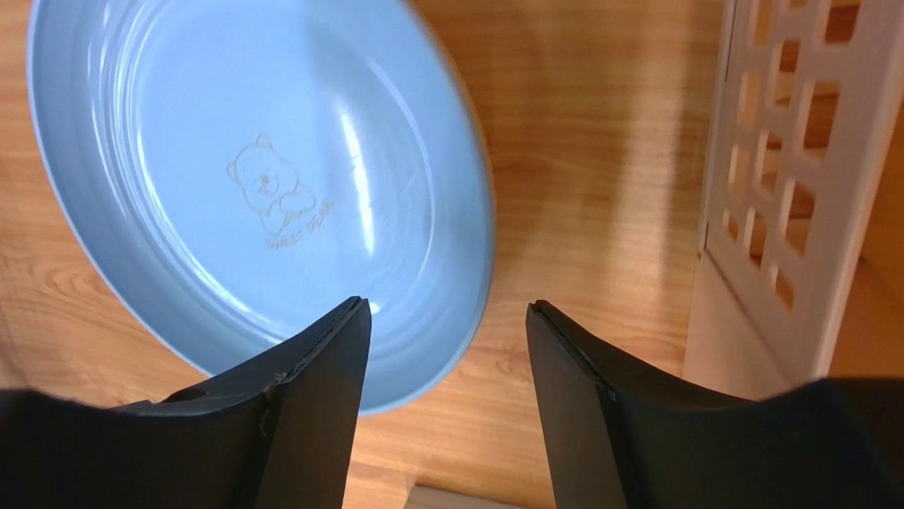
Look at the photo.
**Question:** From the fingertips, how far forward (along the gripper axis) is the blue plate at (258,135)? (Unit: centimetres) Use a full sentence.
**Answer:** The forward distance from the fingertips along the tool axis to the blue plate at (258,135) is 8 centimetres.

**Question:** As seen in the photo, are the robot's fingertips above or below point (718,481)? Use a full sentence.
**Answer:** The robot's fingertips appear above point (718,481) in the photo.

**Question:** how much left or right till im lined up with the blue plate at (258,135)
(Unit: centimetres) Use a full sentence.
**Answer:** Measured left/right from the fingertips, the blue plate at (258,135) sits 8 centimetres left.

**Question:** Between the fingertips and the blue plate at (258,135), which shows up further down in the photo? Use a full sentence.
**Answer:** The fingertips are further down in the photo.

